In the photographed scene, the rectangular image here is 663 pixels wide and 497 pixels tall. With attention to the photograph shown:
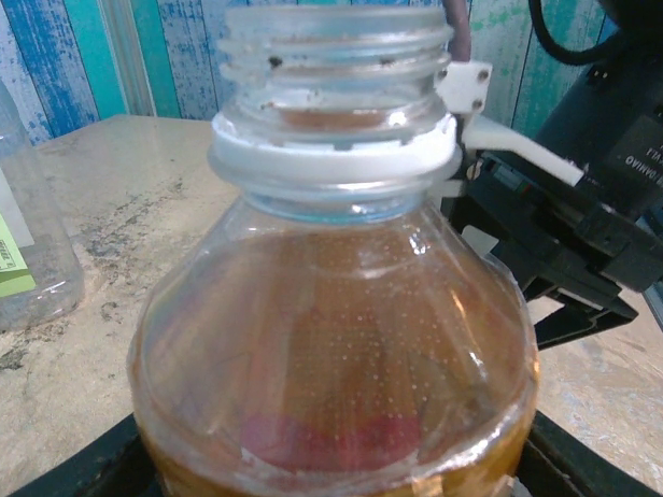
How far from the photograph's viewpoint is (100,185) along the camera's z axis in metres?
0.463

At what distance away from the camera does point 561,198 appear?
5.92 inches

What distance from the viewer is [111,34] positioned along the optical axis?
27.24 inches

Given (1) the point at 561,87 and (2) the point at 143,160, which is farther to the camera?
(1) the point at 561,87

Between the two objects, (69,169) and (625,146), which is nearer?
(625,146)

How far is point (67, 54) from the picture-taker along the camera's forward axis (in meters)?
0.631

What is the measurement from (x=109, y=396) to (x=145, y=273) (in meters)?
0.116

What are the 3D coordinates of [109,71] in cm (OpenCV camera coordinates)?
(-37.5, -29.9, 70.6)

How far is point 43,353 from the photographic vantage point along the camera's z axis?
0.251m

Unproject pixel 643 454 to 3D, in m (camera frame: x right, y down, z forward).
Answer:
(0.146, 0.096, 0.193)

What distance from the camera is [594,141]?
0.166 meters

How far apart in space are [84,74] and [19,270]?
1.796 ft

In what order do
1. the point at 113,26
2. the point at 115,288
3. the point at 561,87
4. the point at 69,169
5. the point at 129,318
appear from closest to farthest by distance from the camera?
the point at 129,318, the point at 115,288, the point at 69,169, the point at 561,87, the point at 113,26

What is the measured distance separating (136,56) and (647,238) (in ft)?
2.585

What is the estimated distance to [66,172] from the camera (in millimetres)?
498

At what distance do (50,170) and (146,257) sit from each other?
0.273 metres

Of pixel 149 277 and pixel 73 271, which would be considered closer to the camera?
pixel 73 271

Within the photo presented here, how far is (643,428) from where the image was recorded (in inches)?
8.06

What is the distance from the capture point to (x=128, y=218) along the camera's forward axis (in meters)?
0.396

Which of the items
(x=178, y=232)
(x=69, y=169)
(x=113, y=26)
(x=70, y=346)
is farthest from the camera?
(x=113, y=26)

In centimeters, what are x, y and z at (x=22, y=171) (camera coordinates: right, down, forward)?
(-17.6, -4.4, 23.6)

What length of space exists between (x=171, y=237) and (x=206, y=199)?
77 mm

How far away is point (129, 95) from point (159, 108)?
0.053 m
